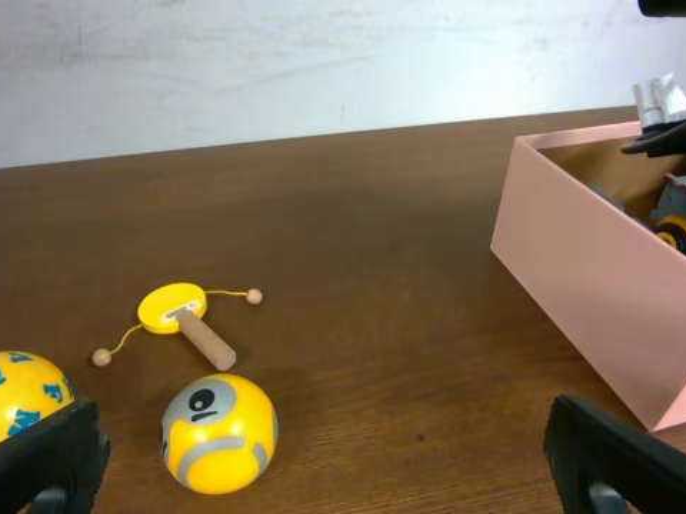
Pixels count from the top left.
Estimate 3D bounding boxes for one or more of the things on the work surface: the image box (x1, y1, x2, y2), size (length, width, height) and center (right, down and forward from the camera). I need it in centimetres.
1. yellow ball: [161, 374, 279, 494], [5.1, 4.1, 5.9], [-5.7, 9.5, 22.9] cm

